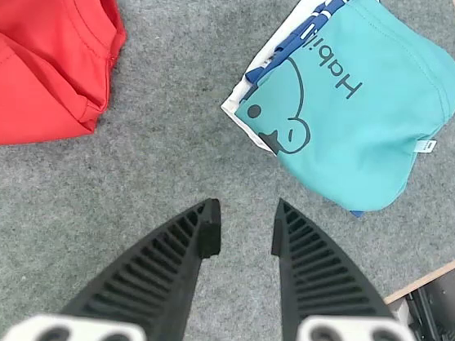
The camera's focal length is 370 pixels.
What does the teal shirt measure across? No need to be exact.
130 millimetres
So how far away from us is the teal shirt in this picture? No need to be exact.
300 millimetres
